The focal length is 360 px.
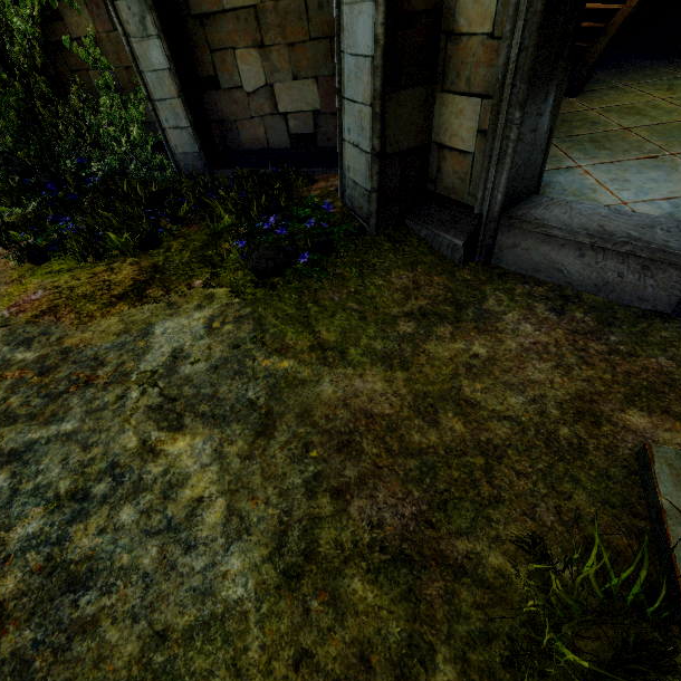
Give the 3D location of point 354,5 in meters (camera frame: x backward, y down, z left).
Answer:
(-3.17, -2.99, -0.12)

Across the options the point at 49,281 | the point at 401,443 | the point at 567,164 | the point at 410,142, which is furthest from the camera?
the point at 567,164

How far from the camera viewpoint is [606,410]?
2426 mm

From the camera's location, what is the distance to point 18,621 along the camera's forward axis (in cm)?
191

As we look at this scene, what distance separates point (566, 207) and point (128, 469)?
4.42m

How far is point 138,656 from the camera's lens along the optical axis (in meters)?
1.77

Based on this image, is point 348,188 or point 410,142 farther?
point 348,188

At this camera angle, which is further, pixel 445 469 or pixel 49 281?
pixel 49 281

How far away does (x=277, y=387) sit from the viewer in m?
2.82

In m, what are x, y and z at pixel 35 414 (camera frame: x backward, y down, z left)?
(-2.83, 0.58, 2.39)

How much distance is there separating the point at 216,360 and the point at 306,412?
930mm

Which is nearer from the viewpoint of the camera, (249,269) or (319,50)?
(249,269)

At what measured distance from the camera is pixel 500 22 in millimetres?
2779

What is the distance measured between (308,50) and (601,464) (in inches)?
232

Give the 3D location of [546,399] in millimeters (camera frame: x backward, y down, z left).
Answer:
(-2559, 422, -1485)

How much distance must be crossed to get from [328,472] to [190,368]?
146 centimetres

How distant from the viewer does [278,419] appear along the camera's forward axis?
104 inches

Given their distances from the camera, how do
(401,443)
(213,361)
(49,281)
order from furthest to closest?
(49,281)
(213,361)
(401,443)

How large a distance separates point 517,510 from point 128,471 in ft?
8.11

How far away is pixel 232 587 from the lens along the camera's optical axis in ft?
6.38

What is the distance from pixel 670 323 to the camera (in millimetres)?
2932

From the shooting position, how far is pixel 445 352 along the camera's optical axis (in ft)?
9.87

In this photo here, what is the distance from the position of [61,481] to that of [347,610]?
2.02 metres
